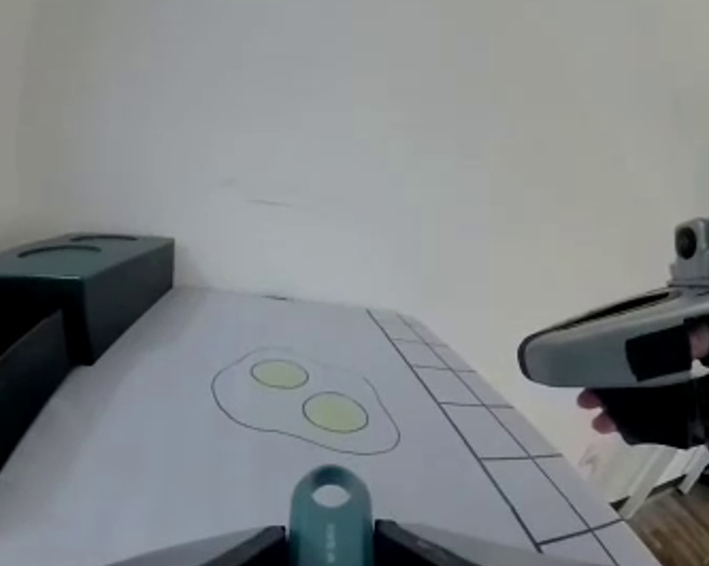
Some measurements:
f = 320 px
**Question:** In terms of distance from the camera, does the point at (573, 345) exceed the point at (535, 454)?
**Answer:** no

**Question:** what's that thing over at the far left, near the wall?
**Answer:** it's a dark, boxy object with rounded outlines on its top.

**Question:** Length of the straight line joining the point at (499, 362) and the white table near (130, 469) (millimeters)?
**Answer:** A straight line from the point at (499, 362) to the white table near (130, 469) would be 583 millimeters long.

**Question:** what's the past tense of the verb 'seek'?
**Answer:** it's 'sought'

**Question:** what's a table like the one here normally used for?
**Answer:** it's used for putting things on while you work or eat.

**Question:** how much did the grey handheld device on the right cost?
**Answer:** can't tell from the photo

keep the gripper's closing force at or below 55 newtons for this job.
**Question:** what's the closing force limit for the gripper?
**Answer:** the limit is 55 newtons.

**Question:** i need the depth for the white table near (130, 469)
I need it in millimeters.
**Answer:** The camera is separated from the white table near (130, 469) by 111 millimeters.

**Question:** Quick one: depth of the point at (550, 509) (millimeters)?
**Answer:** From the lens, the point at (550, 509) is about 146 millimeters away.

